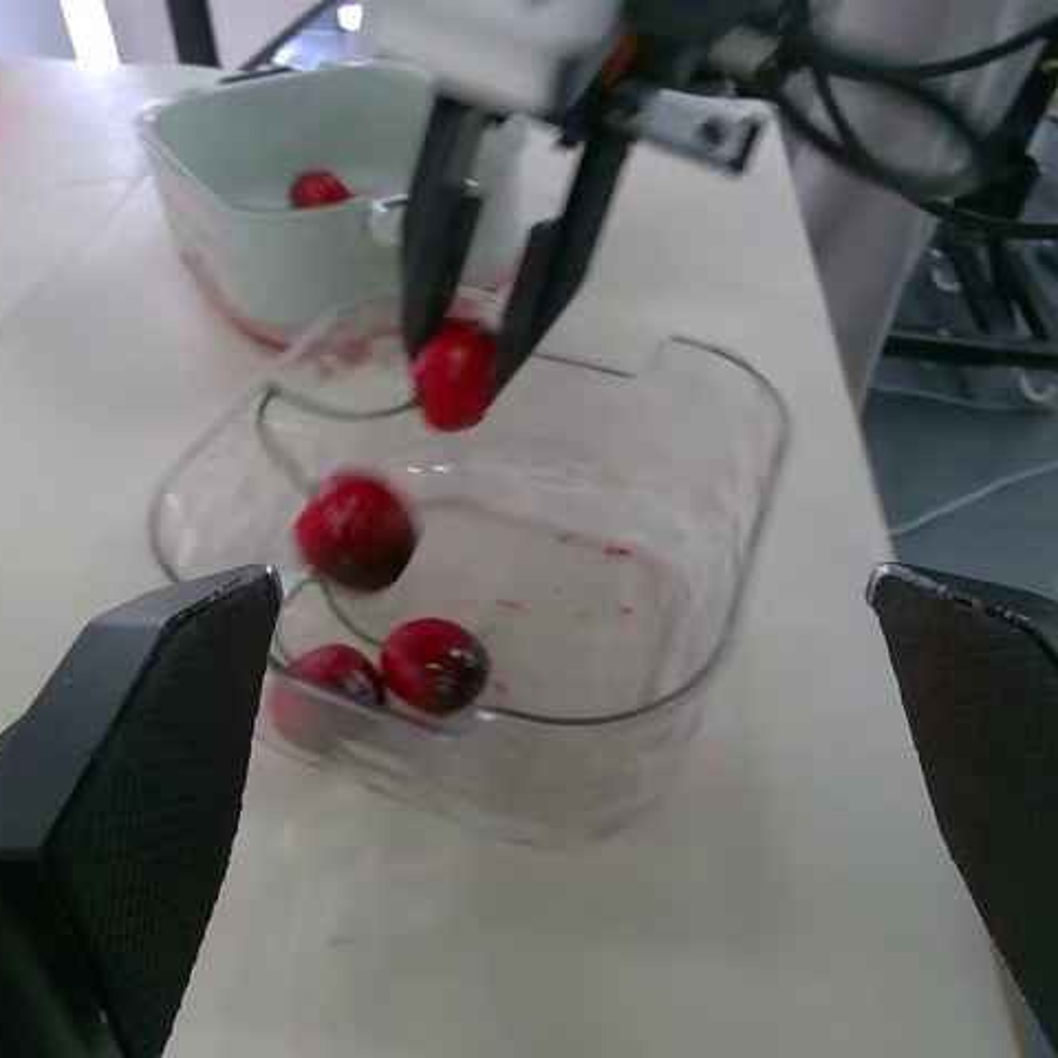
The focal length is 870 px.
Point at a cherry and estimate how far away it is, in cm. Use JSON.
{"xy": [355, 530], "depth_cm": 23.1}
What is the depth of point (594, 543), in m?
0.31
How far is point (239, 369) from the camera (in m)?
0.38
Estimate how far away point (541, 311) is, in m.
0.24
